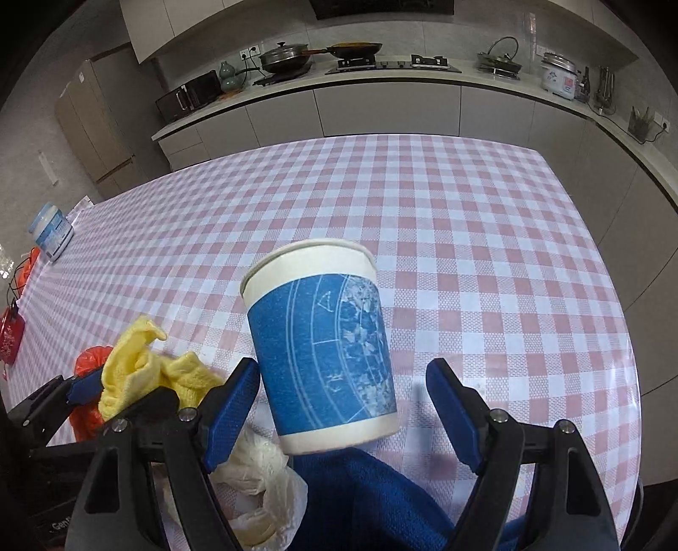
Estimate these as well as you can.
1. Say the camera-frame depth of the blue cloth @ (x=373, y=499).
I'd say 8.9cm.
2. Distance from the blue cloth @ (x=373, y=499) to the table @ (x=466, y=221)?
Best guess: 20.7cm.
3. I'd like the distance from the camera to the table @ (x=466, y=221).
Its depth is about 19.5cm.
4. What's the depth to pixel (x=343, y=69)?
106.3cm.
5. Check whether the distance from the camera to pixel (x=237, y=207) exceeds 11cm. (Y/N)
Y.
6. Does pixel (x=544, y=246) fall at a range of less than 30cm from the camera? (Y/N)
Y.
